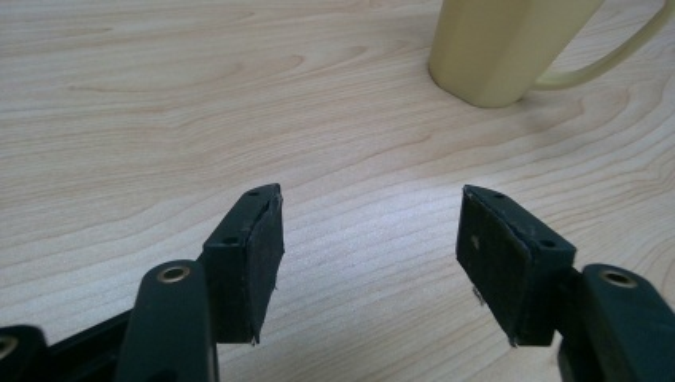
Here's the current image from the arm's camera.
| depth reading for the mug located at (508, 48) | 19.5 centimetres |
| range to the point at (647, 177) | 21.4 centimetres |
| farther target (the point at (56, 89), the point at (153, 18)) | the point at (153, 18) |
| lens-to-point at (518, 194) distance | 19.4 centimetres |
